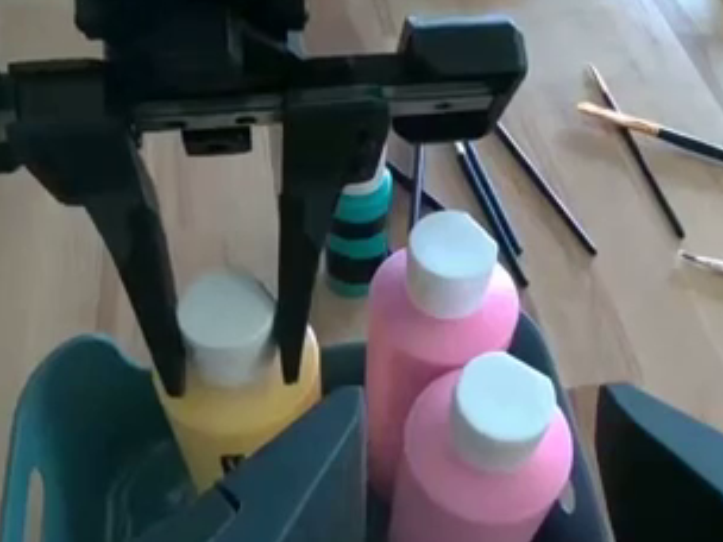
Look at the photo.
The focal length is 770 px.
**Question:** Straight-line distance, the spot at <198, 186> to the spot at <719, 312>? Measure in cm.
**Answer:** 30.9

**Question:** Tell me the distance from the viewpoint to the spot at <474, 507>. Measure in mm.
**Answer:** 208

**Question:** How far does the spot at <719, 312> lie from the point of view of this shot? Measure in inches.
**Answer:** 16.3

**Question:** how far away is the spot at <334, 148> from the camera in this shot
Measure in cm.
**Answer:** 21.2

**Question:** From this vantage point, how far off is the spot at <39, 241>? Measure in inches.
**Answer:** 17.4

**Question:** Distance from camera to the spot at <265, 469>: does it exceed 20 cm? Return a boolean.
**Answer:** false

